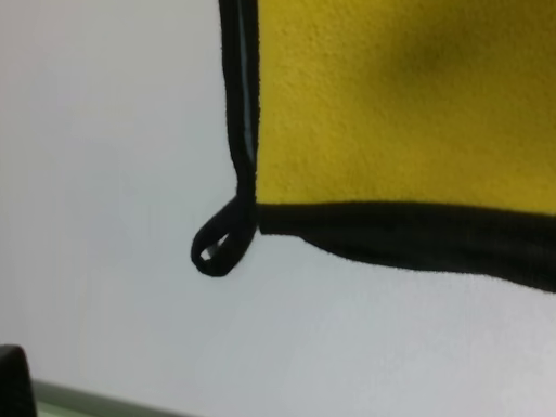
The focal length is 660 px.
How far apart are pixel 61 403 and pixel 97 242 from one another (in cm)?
10.7

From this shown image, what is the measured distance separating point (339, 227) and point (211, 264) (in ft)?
0.269

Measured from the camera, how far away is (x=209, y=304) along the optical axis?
27.7 cm

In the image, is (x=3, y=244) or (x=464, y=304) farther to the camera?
(x=3, y=244)

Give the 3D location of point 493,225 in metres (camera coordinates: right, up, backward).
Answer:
(0.058, -0.005, -0.178)

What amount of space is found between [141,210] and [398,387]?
13.5 centimetres

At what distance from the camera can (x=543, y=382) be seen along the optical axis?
196mm

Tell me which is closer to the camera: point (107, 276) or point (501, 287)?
point (501, 287)

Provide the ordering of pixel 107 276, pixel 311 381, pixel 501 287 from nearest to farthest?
1. pixel 501 287
2. pixel 311 381
3. pixel 107 276

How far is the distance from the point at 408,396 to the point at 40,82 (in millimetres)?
222

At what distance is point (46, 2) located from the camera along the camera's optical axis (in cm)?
30.4

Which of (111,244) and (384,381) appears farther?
(111,244)

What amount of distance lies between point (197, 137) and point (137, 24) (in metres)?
0.054

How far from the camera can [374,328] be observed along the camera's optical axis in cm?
23.0

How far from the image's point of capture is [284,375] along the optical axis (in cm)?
25.9

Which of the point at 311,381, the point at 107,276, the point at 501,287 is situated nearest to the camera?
the point at 501,287

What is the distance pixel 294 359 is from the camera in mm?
254

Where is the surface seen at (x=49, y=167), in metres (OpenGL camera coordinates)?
(-0.114, 0.020, -0.329)

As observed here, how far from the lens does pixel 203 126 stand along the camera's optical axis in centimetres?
26.0

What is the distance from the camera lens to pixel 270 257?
0.252m

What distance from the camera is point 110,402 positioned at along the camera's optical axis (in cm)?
33.5

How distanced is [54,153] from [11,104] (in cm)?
4.0

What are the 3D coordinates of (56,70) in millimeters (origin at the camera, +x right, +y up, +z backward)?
(-103, 64, -310)
